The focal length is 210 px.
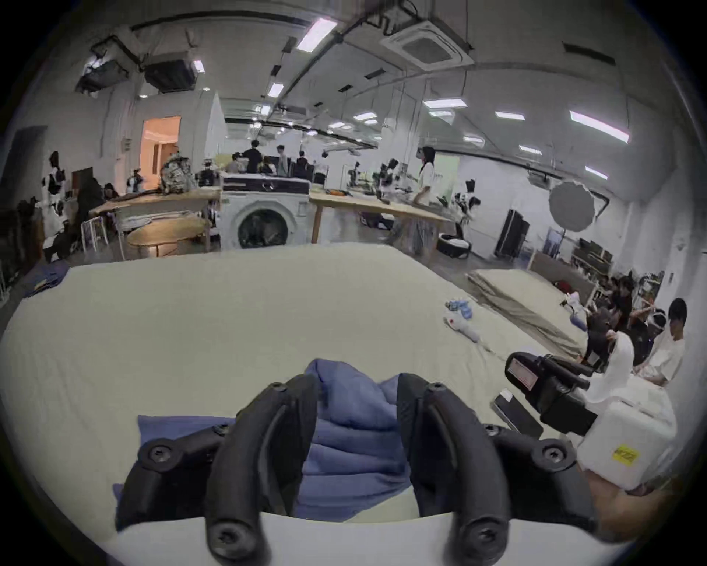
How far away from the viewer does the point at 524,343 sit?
577 millimetres

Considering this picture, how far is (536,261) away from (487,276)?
196.1cm

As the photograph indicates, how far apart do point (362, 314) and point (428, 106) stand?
20.005 feet

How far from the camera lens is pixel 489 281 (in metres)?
1.507

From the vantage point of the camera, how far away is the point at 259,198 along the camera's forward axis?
3.818ft

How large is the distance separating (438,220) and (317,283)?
1.952m

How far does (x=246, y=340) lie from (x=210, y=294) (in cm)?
22.1

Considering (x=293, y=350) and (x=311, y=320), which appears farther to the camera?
(x=311, y=320)

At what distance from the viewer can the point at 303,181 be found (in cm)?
128.4

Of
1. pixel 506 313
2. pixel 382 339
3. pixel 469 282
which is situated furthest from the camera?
pixel 469 282

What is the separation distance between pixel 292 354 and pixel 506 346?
647 mm

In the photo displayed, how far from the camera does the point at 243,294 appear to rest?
1.815ft

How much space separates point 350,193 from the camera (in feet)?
6.303

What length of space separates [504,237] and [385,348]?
4911 millimetres

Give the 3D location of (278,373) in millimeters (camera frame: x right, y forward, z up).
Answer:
(-145, 364, -173)

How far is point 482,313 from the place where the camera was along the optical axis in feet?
2.417

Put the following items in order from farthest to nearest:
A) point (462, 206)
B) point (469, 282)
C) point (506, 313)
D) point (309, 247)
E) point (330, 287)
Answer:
point (462, 206) > point (469, 282) > point (506, 313) > point (309, 247) > point (330, 287)

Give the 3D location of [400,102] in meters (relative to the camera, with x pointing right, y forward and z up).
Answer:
(1.487, 4.907, 5.751)

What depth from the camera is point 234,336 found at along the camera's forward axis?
0.411m

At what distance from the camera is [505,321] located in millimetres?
703

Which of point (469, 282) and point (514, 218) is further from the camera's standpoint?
point (514, 218)

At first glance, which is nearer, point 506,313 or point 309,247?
point 309,247

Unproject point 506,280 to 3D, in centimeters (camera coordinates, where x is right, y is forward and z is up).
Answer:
(145.3, 165.9, 2.9)
